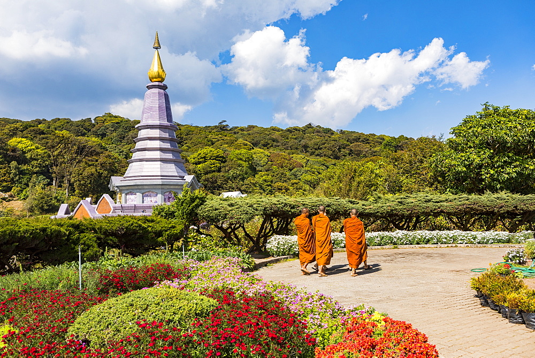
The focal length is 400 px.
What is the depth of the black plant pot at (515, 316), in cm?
588.3
